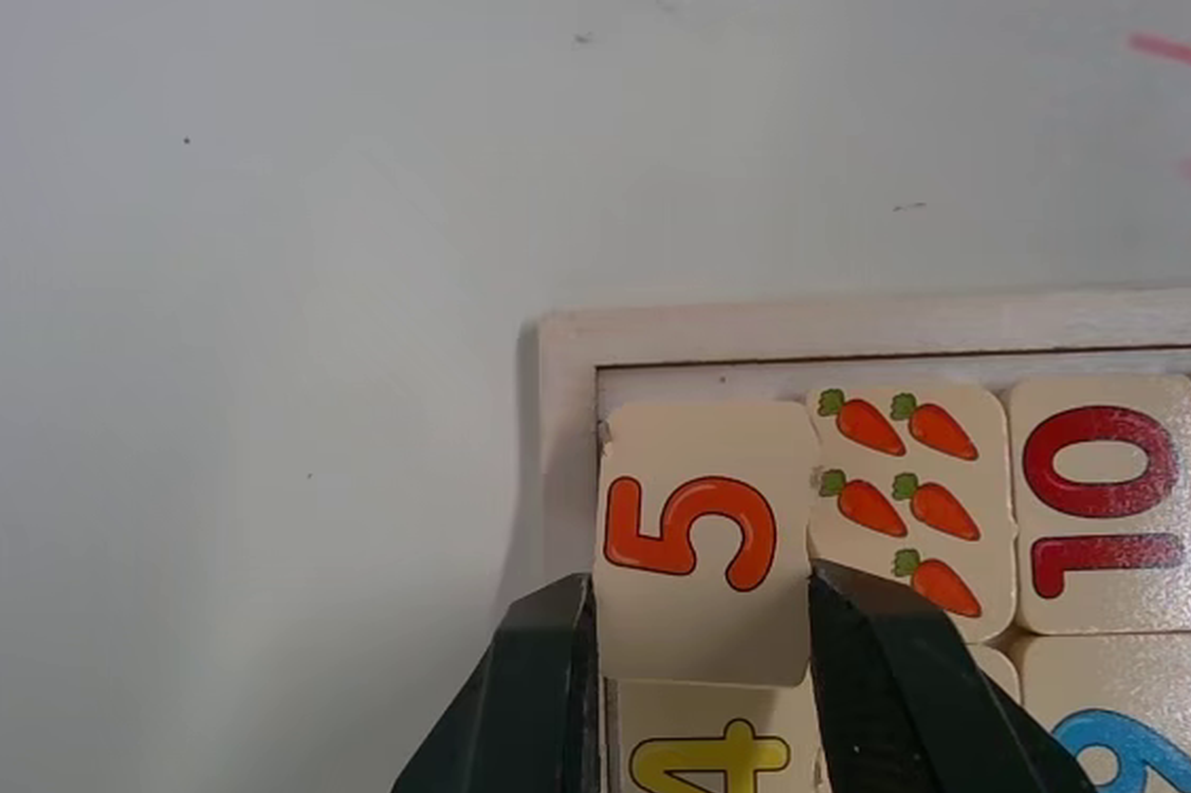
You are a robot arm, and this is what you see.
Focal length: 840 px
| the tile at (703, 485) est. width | 1.0 inches |
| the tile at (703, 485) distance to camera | 3.9 inches |
